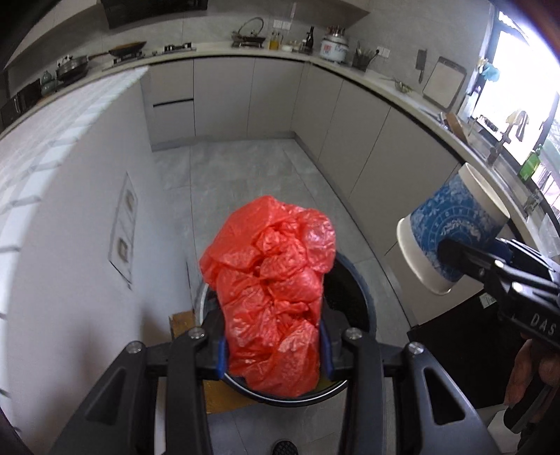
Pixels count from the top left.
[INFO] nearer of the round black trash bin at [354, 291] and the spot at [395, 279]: the round black trash bin at [354, 291]
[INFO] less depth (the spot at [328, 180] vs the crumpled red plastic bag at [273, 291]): the crumpled red plastic bag at [273, 291]
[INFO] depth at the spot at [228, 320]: 0.08 meters
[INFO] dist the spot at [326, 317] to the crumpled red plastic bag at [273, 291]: 0.03 meters
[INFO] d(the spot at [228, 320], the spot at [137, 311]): 0.28 meters
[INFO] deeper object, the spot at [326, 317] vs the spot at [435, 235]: the spot at [435, 235]
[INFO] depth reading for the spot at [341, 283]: 0.32 meters
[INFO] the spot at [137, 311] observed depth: 0.27 meters
